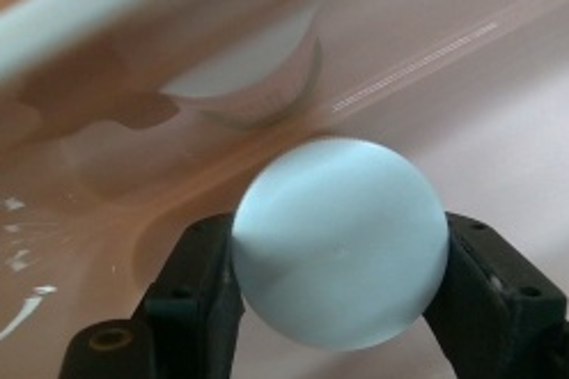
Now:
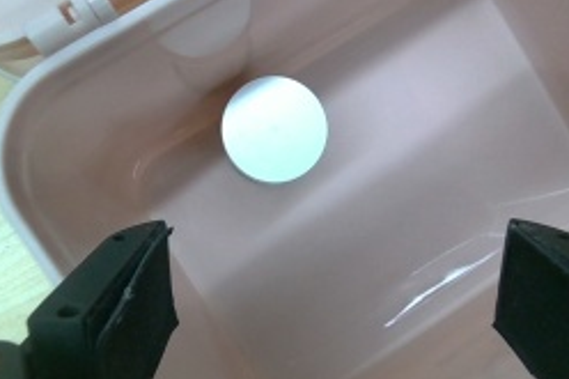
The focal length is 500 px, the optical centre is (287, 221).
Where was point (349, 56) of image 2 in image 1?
[481, 72]
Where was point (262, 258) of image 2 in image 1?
out of view
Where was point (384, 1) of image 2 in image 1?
out of view
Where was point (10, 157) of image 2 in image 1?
moved
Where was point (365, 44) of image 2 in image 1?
[510, 54]
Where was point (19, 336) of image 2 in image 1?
out of view
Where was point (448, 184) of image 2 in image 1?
out of view
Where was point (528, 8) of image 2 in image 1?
out of view
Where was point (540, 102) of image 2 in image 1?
out of view
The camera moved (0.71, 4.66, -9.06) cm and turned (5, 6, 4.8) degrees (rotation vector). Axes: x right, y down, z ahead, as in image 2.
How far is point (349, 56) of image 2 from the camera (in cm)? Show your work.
In image 1: (481, 72)
Lens distortion: small
Corrected for the turn = (481, 72) rotated by (-5, -6, -4.8) degrees = (409, 110)
Shift in x = 409 - 349 = 60 px
Pixels from centre = 409 - 287 = 122 px
Depth = (focal length * move right - pixels from centre * move ahead) / shift = (500 * 0.71 - 122 * (-9.06)) / 60 = (355 - (-1105.32)) / 60 = 1460.32 / 60 = 24.3 cm
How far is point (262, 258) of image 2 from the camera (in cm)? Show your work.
In image 1: out of view, so can't triangulate
Depth ≈ 24.5 cm
